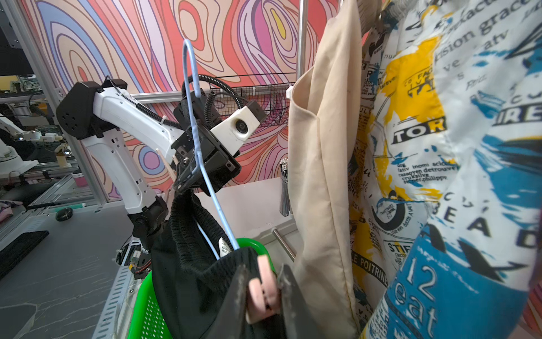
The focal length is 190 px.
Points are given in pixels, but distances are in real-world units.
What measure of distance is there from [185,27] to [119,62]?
23.8cm

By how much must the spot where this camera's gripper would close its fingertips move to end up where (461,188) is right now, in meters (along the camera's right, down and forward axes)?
(0.113, -0.041, 0.013)

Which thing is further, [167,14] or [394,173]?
[167,14]

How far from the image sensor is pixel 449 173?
14.5cm

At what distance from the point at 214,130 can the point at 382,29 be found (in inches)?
10.24

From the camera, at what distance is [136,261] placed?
0.518 meters

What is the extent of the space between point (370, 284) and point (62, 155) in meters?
1.408

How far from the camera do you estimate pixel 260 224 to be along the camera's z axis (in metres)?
0.649

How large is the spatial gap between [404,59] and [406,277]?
0.165 meters

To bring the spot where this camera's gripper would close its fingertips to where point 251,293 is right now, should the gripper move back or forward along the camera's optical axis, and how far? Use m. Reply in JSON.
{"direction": "back", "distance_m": 0.022}

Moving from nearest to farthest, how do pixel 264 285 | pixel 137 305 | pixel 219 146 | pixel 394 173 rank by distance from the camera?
1. pixel 264 285
2. pixel 394 173
3. pixel 219 146
4. pixel 137 305

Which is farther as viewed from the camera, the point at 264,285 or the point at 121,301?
the point at 121,301

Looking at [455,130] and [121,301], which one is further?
[121,301]

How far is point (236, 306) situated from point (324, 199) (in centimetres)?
16.1

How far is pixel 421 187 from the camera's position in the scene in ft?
0.562

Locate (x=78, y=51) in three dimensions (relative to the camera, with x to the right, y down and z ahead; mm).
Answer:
(-559, -335, 576)

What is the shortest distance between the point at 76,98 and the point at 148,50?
14.40 inches

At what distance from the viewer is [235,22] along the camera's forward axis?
669 mm

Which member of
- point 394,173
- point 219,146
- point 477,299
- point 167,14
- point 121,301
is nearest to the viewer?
point 477,299

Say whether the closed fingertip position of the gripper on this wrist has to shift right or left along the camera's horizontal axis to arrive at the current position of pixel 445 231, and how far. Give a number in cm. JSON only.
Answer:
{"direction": "right", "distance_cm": 11.0}

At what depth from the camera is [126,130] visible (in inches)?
15.35

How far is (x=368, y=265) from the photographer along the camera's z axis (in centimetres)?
32.4

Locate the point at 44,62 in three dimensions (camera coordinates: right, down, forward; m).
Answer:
(-0.646, -0.298, 0.563)

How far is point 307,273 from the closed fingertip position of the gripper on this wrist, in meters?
0.196

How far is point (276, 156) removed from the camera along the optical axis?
3.109 ft

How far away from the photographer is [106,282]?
0.482m

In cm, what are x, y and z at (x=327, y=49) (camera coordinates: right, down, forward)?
(5.7, -9.8, 16.6)
